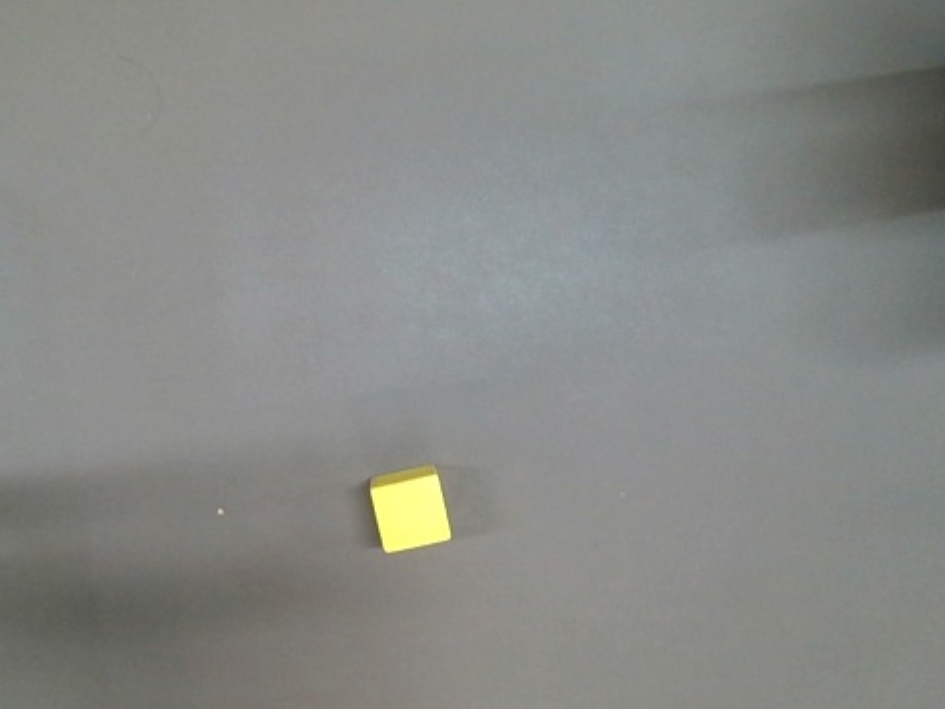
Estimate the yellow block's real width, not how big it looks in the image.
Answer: 2 inches
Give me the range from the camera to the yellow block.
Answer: 22 inches
